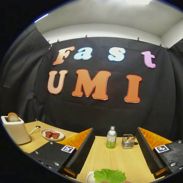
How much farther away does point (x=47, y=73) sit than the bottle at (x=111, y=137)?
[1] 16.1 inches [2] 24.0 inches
[2] 24.0 inches

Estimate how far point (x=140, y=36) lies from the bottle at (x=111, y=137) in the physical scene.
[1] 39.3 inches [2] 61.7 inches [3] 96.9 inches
[2] 61.7 inches

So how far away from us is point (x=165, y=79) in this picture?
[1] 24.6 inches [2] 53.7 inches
[1] 24.6 inches

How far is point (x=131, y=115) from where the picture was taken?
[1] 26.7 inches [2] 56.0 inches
[1] 26.7 inches

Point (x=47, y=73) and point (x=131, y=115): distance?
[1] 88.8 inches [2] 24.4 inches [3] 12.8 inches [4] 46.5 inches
[4] 46.5 inches

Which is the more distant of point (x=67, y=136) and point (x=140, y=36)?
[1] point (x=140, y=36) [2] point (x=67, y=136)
[1] point (x=140, y=36)

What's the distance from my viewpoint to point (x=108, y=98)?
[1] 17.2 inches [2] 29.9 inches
[2] 29.9 inches

